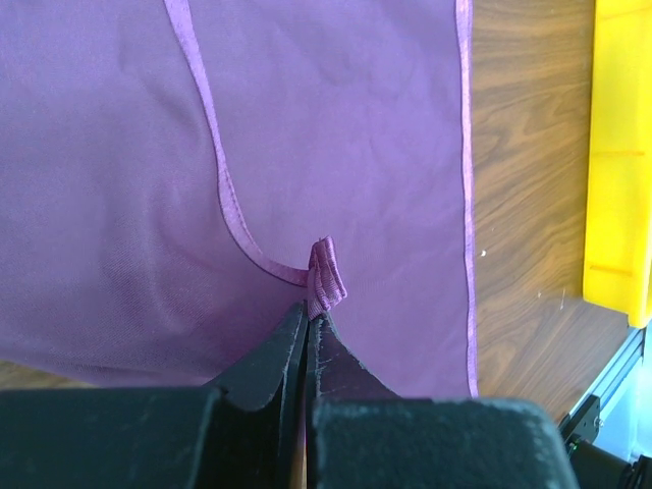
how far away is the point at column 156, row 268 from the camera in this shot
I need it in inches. Approximately 6.4 in.
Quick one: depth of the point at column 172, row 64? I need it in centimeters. Approximately 15.4 cm.
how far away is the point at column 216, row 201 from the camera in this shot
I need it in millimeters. Approximately 175 mm.
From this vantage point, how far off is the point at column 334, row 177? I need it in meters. Approximately 0.212 m.
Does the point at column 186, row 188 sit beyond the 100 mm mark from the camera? Yep.
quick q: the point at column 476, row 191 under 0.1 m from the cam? Nope.
